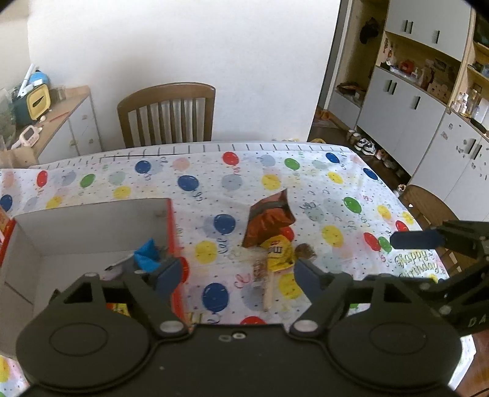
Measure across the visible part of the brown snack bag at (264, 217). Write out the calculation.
Real span ≈ 6.0 cm
Endpoints: (256, 202), (274, 236)
Span in the image = √((274 − 256)² + (236 − 202)²) = 38 px
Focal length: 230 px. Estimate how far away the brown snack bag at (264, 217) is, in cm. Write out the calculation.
Distance from the camera = focal length × real span ÷ span in the image = 230 × 6.0 ÷ 38 = 36.3 cm
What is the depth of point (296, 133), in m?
1.340
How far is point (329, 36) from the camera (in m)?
0.896
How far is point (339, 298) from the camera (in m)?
0.073
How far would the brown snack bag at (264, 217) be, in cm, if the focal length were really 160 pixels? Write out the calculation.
Distance from the camera = focal length × real span ÷ span in the image = 160 × 6.0 ÷ 38 = 25.3 cm
